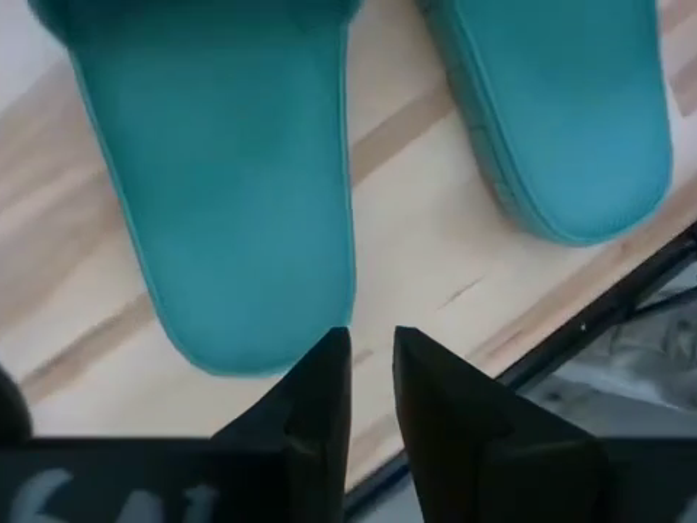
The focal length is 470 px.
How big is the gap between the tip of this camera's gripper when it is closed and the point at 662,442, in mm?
76

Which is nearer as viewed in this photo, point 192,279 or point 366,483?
point 192,279

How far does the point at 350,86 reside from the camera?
0.201 m

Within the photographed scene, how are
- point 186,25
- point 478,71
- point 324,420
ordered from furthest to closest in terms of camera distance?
point 478,71 > point 186,25 > point 324,420

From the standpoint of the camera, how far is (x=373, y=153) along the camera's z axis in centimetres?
21.0

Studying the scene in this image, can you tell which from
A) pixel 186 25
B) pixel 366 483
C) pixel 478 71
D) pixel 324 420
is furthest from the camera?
pixel 366 483

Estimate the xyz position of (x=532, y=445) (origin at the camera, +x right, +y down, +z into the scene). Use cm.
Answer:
(2.2, 2.2, 5.6)

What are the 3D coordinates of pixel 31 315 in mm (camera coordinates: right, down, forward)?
(-130, 22, 187)

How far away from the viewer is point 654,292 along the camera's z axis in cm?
26.0

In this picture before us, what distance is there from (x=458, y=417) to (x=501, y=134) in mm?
160

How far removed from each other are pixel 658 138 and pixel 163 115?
0.708ft

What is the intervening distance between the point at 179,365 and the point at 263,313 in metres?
0.052

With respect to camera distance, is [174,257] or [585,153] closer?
[174,257]

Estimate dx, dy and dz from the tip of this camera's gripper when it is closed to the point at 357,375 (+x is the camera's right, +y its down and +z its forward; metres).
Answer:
(-0.002, 0.036, 0.122)

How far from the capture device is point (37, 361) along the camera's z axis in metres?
0.191

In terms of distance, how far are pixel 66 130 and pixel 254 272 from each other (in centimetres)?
9.0

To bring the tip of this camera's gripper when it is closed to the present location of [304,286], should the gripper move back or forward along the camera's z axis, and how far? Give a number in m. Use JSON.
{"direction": "forward", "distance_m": 0.085}

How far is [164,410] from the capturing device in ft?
0.692

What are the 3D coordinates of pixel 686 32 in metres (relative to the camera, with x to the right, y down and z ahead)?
(0.168, -0.114, 0.239)

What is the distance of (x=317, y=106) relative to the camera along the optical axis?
187 mm

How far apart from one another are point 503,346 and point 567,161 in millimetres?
99

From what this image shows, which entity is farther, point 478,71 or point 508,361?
point 508,361

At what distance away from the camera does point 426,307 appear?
234 mm

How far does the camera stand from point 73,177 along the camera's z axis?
0.181 metres

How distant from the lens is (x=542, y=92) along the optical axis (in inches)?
7.90

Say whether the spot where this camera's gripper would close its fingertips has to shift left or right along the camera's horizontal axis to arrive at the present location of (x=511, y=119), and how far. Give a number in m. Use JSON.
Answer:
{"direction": "right", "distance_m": 0.062}

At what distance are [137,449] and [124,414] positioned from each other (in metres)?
0.199
